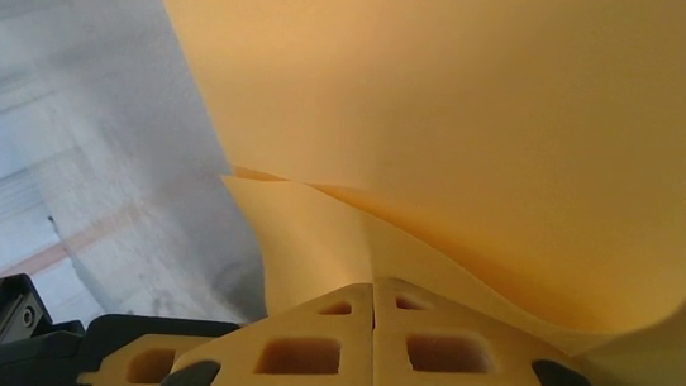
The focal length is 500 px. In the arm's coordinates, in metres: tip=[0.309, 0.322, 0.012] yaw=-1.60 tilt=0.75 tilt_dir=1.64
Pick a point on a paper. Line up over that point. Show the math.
Paper: pixel (448, 28)
Spot straight below the gripper: (381, 299)
Error right in the image: about 0.011 m
Error up in the image: about 0.057 m
Image right, in the arm's axes = (cos(yaw), sin(yaw)) = (cos(-1.60), sin(-1.60)) = (-0.029, -1.000)
Image up, in the arm's axes = (-sin(yaw), cos(yaw)) = (1.000, -0.029)
Move = error right * image right + error up * image up = 0.011 * (-0.029, -1.000) + 0.057 * (1.000, -0.029) = (0.057, -0.013) m
Goal = tip + move = (0.309, 0.322) + (0.057, -0.013) = (0.366, 0.309) m
Length of the move = sqrt(0.057^2 + (-0.013)^2) = 0.058 m
Lined up already (within 0.02 m)? 0.058 >= 0.02, so no
